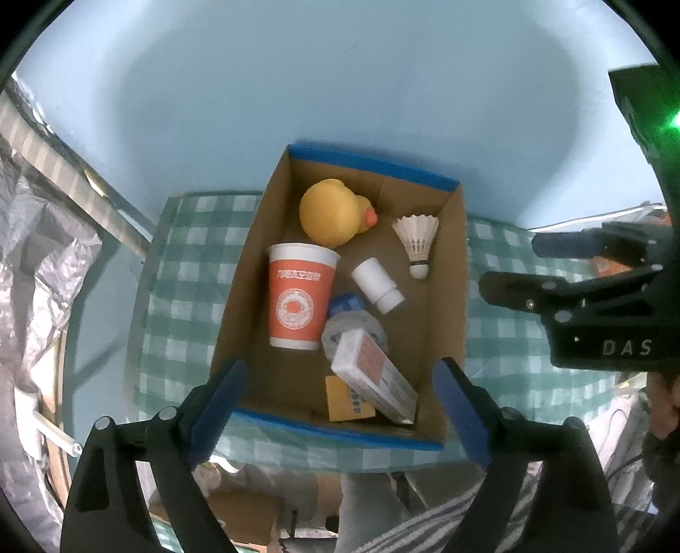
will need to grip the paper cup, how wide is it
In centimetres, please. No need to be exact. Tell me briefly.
Somewhere near 6 cm.
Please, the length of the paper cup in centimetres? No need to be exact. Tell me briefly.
Roughly 11 cm at its longest.
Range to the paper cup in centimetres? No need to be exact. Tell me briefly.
26 cm from the camera.
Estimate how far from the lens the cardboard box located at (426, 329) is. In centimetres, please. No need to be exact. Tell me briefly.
Roughly 32 cm from the viewpoint.
